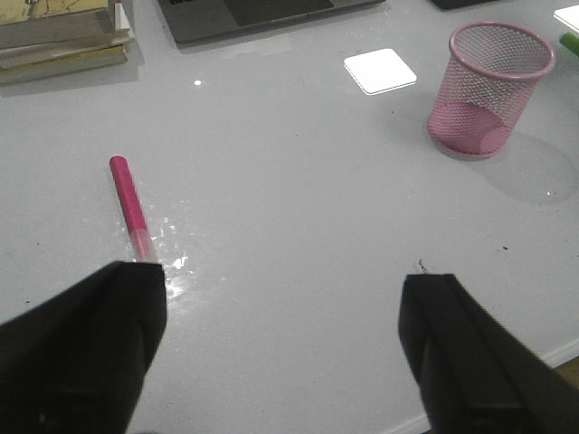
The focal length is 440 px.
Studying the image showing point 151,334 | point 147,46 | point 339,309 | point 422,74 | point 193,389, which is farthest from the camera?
point 147,46

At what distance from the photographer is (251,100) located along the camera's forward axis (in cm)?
50.0

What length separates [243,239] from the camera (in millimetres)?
384

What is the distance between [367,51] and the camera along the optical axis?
56.1 centimetres

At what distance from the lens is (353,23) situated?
0.60m

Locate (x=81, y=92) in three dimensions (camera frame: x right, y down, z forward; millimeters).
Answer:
(-237, -119, 509)

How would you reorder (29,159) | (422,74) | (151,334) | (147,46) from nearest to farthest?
(151,334) → (29,159) → (422,74) → (147,46)

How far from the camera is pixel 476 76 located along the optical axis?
378 mm

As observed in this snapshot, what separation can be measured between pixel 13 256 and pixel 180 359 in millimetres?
175

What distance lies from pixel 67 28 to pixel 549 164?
1.741 feet

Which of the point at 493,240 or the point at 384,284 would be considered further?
the point at 493,240

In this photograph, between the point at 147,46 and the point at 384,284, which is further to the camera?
the point at 147,46

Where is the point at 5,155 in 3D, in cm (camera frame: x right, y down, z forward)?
(-28.5, -4.2, 44.8)

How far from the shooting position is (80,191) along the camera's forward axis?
418mm

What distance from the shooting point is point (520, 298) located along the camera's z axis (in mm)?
350

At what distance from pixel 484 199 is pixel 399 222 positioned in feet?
0.28

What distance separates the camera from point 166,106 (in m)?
0.49

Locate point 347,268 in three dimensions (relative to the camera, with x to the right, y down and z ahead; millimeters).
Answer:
(47, 59, 366)

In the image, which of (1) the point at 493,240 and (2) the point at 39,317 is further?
(1) the point at 493,240

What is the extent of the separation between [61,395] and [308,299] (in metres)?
0.29

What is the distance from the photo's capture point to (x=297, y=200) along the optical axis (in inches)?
16.16

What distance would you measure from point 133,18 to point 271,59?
0.21m

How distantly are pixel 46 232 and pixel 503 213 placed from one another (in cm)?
40.3
